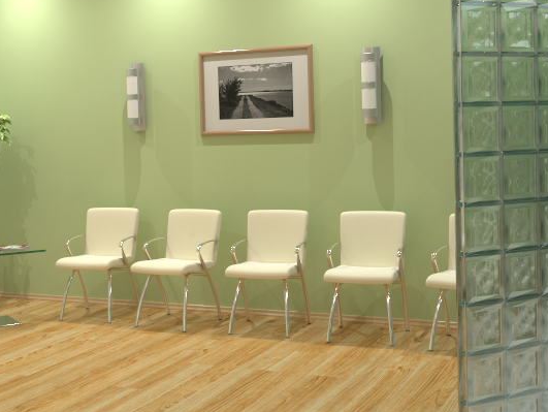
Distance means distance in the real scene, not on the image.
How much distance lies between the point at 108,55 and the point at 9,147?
138 cm

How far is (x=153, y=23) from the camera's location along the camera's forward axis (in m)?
7.71

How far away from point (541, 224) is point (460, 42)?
847 millimetres

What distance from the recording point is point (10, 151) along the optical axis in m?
8.39

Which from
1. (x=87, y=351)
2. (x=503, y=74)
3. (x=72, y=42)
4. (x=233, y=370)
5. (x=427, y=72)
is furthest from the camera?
(x=72, y=42)

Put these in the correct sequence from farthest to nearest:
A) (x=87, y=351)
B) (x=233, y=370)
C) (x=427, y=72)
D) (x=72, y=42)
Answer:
(x=72, y=42) > (x=427, y=72) > (x=87, y=351) > (x=233, y=370)

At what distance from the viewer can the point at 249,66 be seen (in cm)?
741

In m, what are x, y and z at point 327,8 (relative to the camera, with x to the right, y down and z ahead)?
(0.42, -1.53, 7.13)

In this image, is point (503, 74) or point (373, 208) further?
point (373, 208)

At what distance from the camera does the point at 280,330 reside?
6980mm

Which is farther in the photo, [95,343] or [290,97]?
[290,97]

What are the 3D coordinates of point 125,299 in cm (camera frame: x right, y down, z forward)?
(-131, 83, 805)

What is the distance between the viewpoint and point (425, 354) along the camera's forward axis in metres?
6.22

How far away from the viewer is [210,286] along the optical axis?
304 inches

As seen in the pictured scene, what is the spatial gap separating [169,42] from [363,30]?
1.69m

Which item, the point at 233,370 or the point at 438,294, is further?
the point at 438,294

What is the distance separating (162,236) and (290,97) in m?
1.67

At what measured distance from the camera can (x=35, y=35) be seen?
817 centimetres

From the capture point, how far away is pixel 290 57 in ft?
23.9

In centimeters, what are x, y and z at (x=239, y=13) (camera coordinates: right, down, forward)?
(-28, -156, 741)

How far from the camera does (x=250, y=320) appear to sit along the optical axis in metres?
7.36

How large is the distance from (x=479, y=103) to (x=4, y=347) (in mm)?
4206

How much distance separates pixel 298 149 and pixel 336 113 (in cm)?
43
